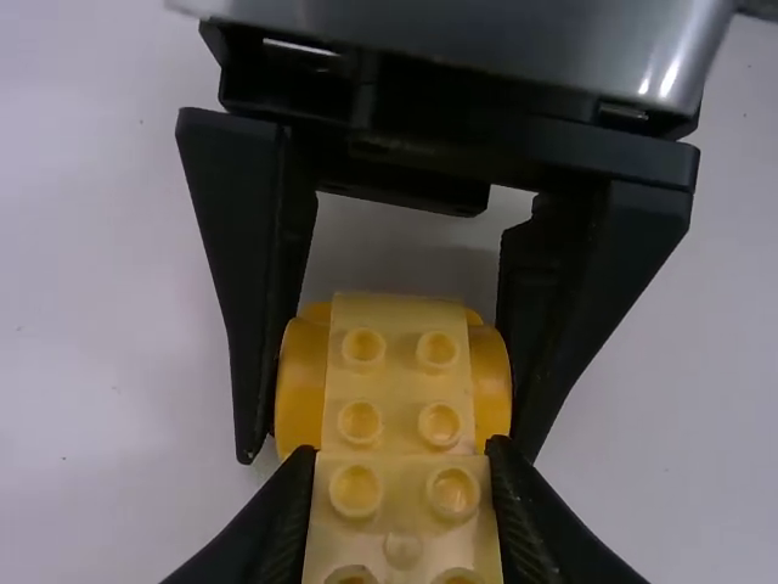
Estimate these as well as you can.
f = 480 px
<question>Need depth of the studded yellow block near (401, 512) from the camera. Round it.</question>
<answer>~8 cm.</answer>
